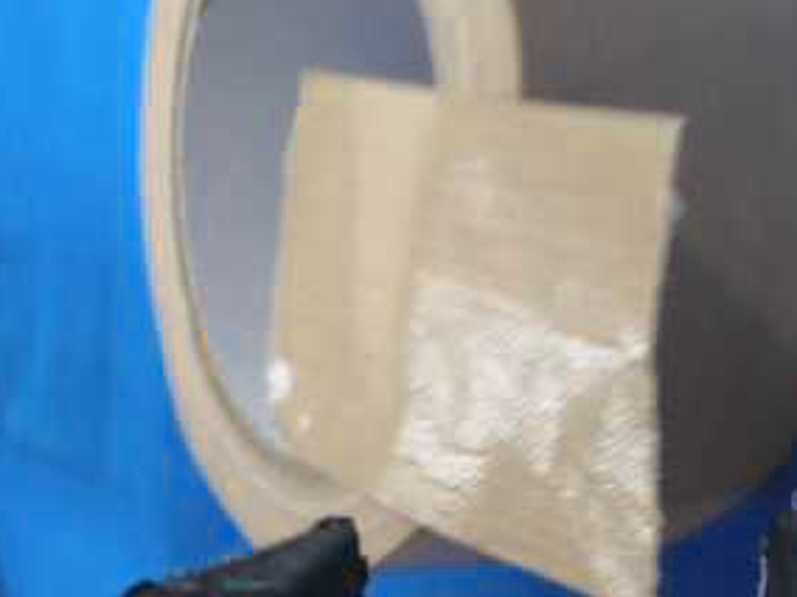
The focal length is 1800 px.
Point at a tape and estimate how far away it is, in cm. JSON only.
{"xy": [486, 329], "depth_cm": 19.2}
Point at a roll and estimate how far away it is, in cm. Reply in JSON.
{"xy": [736, 149], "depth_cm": 19.8}
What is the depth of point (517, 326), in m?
0.19
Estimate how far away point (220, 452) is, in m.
0.25
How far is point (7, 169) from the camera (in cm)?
46.2
